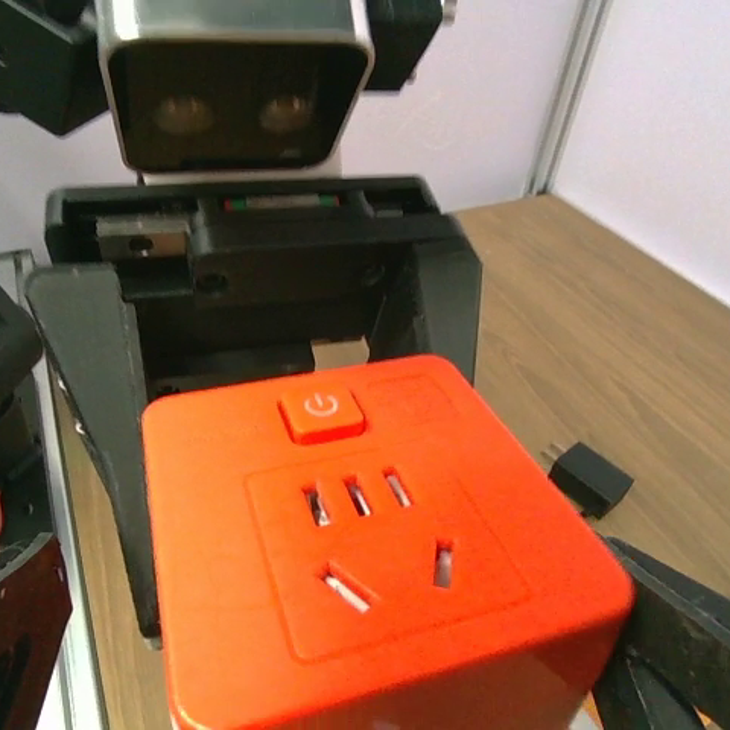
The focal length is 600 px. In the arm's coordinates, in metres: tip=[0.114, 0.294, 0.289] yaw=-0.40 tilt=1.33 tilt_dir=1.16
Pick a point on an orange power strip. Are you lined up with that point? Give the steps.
Orange power strip: at (373, 563)
Going straight down, the gripper lands at: (320, 571)
Gap right in the picture ≈ 0.006 m
Gap up in the picture ≈ -0.011 m
Picture right, in the arm's axes = (cos(yaw), sin(yaw)) = (cos(-0.40), sin(-0.40)) = (0.921, -0.389)
Picture up, in the arm's axes = (-sin(yaw), cos(yaw)) = (0.389, 0.921)
Move = gap right · picture right + gap up · picture up = 0.006 · (0.921, -0.389) + (-0.011) · (0.389, 0.921) = (0.001, -0.012) m
New position = tip + move = (0.114, 0.294) + (0.001, -0.012) = (0.115, 0.282) m
Length of the move = √(0.001² + (-0.012)²) = 0.012 m
Lined up (within 0.02 m)? 0.012 < 0.02, so yes
